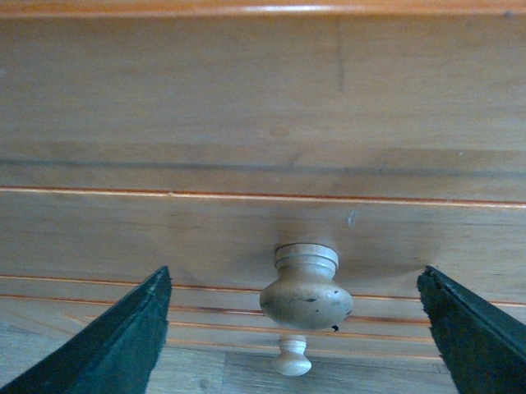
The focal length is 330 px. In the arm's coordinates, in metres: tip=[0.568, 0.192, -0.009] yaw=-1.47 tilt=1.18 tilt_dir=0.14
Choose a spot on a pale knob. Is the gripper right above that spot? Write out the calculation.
Pale knob: pixel (306, 290)
Going straight down, the gripper lands at: (289, 274)
Gap right in the image ≈ 0.004 m
Gap up in the image ≈ -0.012 m
Image right, in the arm's axes = (cos(yaw), sin(yaw)) = (cos(-1.47), sin(-1.47)) = (0.101, -0.995)
Image up, in the arm's axes = (-sin(yaw), cos(yaw)) = (0.995, 0.101)
Move = gap right · image right + gap up · image up = 0.004 · (0.101, -0.995) + (-0.012) · (0.995, 0.101) = (-0.012, -0.005) m
Goal = tip + move = (0.568, 0.192) + (-0.012, -0.005) = (0.556, 0.187) m
Distance to move = √((-0.012)² + (-0.005)²) = 0.013 m
Lined up (within 0.02 m)? 0.013 < 0.02, so yes
